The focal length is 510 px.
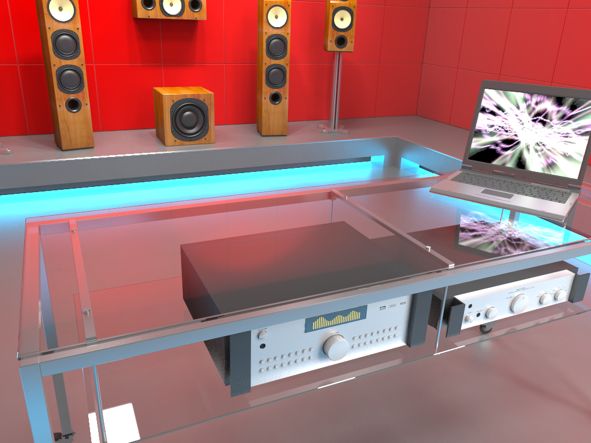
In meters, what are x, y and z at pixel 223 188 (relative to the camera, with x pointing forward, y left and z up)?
(3.56, 0.50, 0.23)

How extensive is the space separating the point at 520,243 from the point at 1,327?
6.02 ft

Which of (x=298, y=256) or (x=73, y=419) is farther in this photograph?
(x=73, y=419)

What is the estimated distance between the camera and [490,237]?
115 cm

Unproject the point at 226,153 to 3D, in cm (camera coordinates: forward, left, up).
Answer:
(362, 49, 48)

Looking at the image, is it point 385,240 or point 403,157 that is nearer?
point 385,240

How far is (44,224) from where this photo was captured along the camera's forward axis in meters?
1.12

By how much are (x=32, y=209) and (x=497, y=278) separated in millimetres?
2772

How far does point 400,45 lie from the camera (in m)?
4.81

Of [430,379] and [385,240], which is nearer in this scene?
[385,240]

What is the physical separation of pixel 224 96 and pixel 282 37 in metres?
0.78

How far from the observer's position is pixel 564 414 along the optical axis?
63.5 inches

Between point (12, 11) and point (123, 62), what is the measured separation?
0.76m

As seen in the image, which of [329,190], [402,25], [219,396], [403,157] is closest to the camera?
[219,396]

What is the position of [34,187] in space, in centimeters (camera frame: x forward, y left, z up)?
(335, 171, 22)

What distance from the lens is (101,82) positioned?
3838mm

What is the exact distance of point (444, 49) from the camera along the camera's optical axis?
15.4ft

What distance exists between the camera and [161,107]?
3553 millimetres

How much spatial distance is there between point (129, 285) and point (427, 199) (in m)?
0.82

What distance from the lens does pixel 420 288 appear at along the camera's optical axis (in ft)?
3.21

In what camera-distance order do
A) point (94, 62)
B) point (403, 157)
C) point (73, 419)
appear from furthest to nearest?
point (403, 157), point (94, 62), point (73, 419)

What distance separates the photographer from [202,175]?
3.81 meters

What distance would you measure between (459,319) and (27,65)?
3594mm
